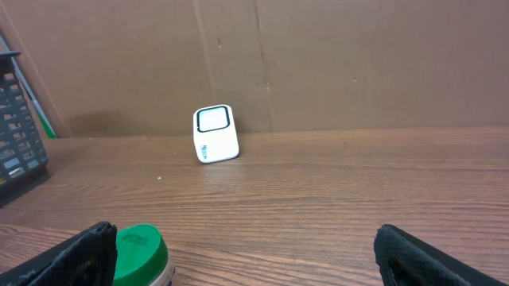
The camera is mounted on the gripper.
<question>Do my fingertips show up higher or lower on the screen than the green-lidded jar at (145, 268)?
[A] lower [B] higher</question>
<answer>B</answer>
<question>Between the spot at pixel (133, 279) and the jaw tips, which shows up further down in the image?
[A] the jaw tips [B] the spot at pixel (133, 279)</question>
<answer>B</answer>
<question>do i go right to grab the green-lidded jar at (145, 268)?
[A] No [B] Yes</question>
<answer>A</answer>
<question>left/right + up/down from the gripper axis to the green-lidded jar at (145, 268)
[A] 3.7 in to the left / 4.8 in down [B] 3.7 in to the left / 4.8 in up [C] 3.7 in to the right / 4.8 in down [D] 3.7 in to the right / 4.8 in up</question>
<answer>A</answer>
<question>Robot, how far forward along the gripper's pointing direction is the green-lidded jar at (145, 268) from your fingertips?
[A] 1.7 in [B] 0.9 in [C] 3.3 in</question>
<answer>C</answer>
